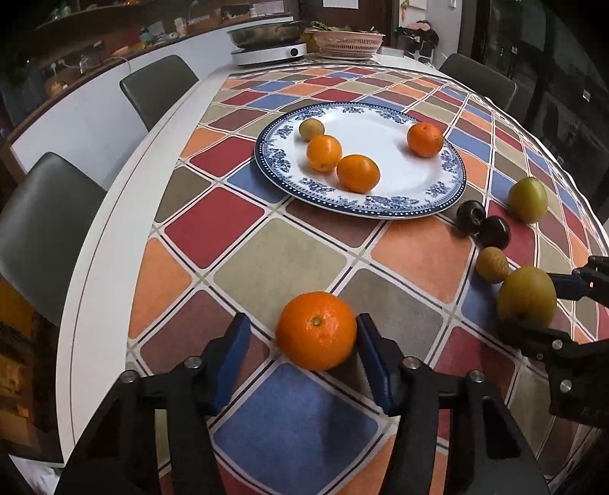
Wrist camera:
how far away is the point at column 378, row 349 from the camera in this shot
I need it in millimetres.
Approx. 87 millimetres
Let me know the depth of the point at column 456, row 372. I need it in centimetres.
Approx. 10.8 centimetres
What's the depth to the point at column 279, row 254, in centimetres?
Approx. 16.1 centimetres
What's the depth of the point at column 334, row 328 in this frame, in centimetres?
Approx. 10.1 centimetres
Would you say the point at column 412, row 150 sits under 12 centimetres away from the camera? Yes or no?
No
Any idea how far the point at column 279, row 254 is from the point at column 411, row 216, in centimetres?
Approx. 9.9 centimetres
